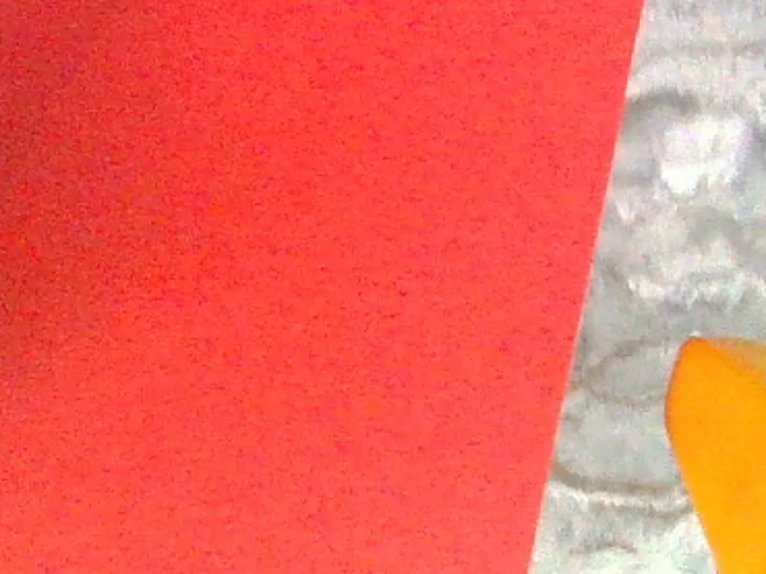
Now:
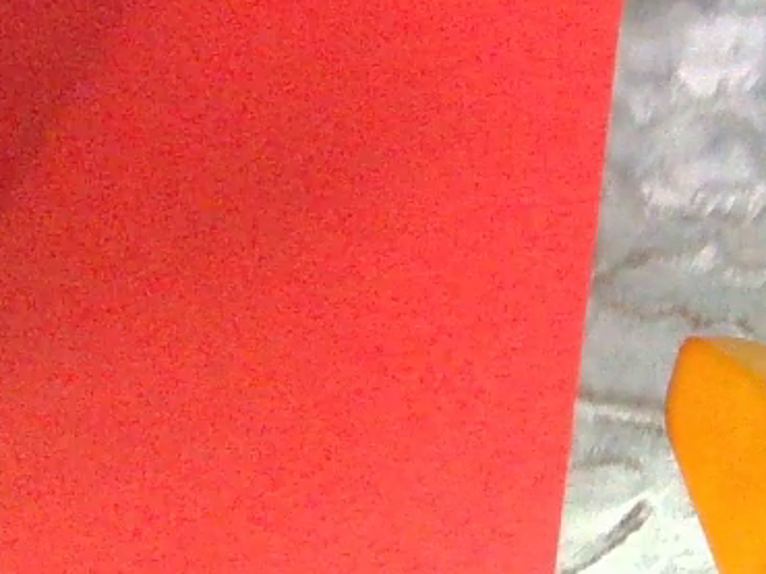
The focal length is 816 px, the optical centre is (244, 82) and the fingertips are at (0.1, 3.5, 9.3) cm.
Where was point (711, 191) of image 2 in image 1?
[694, 281]
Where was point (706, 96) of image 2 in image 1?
[688, 193]
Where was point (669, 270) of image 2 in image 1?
[656, 358]
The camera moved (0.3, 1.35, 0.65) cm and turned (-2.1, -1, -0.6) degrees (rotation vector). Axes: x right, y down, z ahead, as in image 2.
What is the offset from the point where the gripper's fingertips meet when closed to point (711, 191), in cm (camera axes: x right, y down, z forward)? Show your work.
Same point in image 1: (694, 281)
Lens distortion: small
With the camera's turn undone = (694, 281) rotated by (2.1, 1, 0.6) degrees = (707, 256)
Shift in y = 256 - 191 = 65 px
Pixels from centre = 256 - 82 = 174 px
Depth = (focal length * move down - pixels from centre * move ahead) / shift = (816 * 1.35 - 174 * 0.65) / 65 = (1101.6 - 113.1) / 65 = 988.5 / 65 = 15.2 cm
Right of the camera = (x - centre x) * depth / focal length = (711 - 244) * 15.2 / 816 = 8.7 cm
Down from the camera = (y - centre y) * depth / focal length = (191 - 82) * 15.2 / 816 = 2.0 cm
From the fingertips = (right, down, depth) - fingertips = (8.7, 2.0, 15.2) - (0.1, 3.5, 9.3) = (8.6, -1.5, 5.9) cm
Between the fingers? no
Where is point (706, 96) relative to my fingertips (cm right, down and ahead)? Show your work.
Same point in image 1: (688, 193)
Lens distortion: small
With the camera's turn undone = (688, 193) rotated by (2.1, 1, 0.6) degrees = (704, 168)
Shift in y = 168 - 96 = 72 px
Pixels from centre = 168 - 82 = 86 px
Depth = (focal length * move down - pixels from centre * move ahead) / shift = (816 * 1.35 - 86 * 0.65) / 72 = (1101.6 - 55.9) / 72 = 1045.7 / 72 = 14.5 cm
Right of the camera ~ 8.4 cm
Down from the camera ~ 0.3 cm
From the fingertips = (right, down, depth) - fingertips = (8.4, 0.3, 14.5) - (0.1, 3.5, 9.3) = (8.3, -3.2, 5.2) cm
Between the fingers? no
